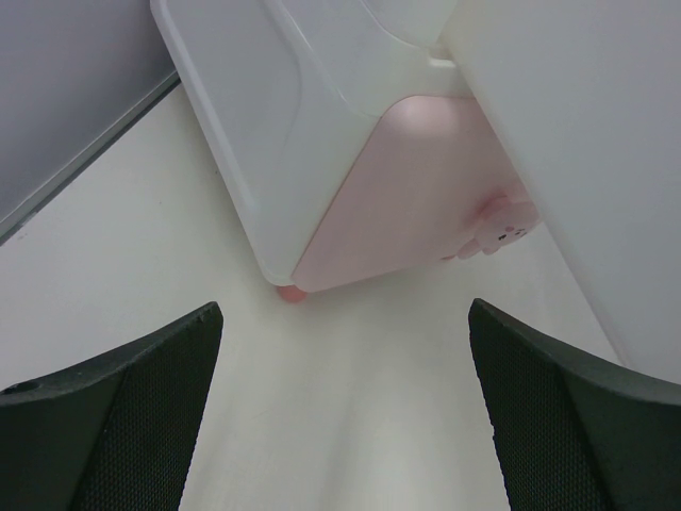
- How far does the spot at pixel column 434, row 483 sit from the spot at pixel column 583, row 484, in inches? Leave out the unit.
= 14.1
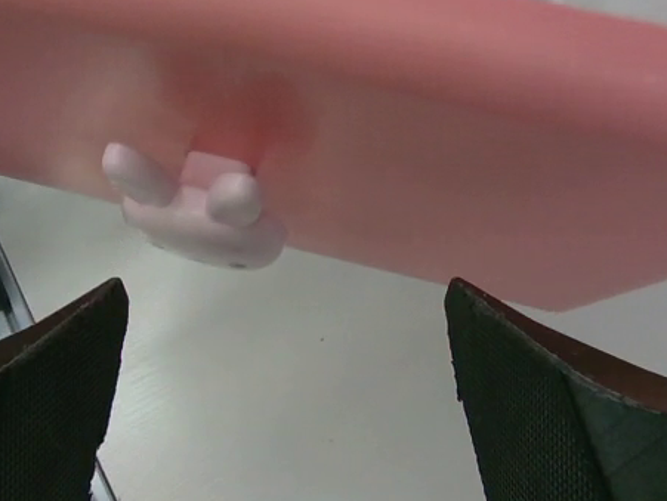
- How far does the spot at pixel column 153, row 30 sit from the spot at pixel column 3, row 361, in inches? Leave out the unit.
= 2.7
